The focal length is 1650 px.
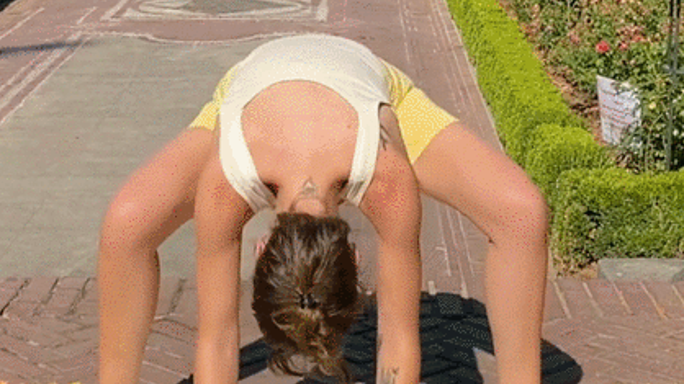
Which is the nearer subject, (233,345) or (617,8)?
(233,345)

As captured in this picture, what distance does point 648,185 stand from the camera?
7.76 m

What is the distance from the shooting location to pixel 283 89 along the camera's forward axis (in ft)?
11.9

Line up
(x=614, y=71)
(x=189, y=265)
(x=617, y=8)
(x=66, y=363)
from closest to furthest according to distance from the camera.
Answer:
(x=66, y=363)
(x=189, y=265)
(x=614, y=71)
(x=617, y=8)

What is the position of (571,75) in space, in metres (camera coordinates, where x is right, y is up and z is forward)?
(1.57, 0.79, 11.20)

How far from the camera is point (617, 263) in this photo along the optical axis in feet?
25.2

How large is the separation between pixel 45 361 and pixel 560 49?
23.3 ft

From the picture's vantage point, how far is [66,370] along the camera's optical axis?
16.9 feet

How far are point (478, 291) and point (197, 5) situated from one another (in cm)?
993

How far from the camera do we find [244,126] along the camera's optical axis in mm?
3606

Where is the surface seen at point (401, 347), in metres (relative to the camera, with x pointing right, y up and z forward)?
(0.14, -0.35, 3.75)

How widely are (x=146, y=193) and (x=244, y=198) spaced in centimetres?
52

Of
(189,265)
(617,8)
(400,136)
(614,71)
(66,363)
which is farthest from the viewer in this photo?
(617,8)

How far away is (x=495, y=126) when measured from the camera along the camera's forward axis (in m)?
10.8

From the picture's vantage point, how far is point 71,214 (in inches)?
335

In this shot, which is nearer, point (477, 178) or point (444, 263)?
point (477, 178)

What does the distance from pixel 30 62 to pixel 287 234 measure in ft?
33.9

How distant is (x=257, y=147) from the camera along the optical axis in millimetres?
3559

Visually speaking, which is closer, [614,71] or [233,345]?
[233,345]

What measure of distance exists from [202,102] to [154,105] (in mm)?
337

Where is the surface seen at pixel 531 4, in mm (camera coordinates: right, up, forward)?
(1570, 1561, 13601)

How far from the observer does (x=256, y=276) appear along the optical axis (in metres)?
3.31

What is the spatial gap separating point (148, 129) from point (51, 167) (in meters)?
1.11
